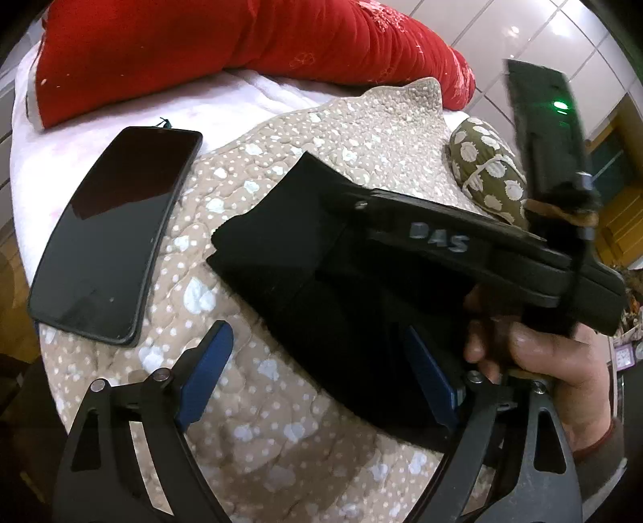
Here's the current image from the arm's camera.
**From the camera's viewpoint, is the point at x=524, y=254 closer in than the point at x=249, y=471? (Y/N)**
Y

**How much extra distance from the camera does the point at x=185, y=275 have compared with the point at x=216, y=357 in cm? Answer in a sentence.**
It's 2.3 cm farther away.

**Check which of the point at x=304, y=311 and the point at x=529, y=297 is farther from the camera. Answer in a sentence.**
The point at x=304, y=311 is further.

**How much distance separates the camera from the point at x=236, y=363 in cm? Answer in a sentence.**
It's 10.7 cm away.

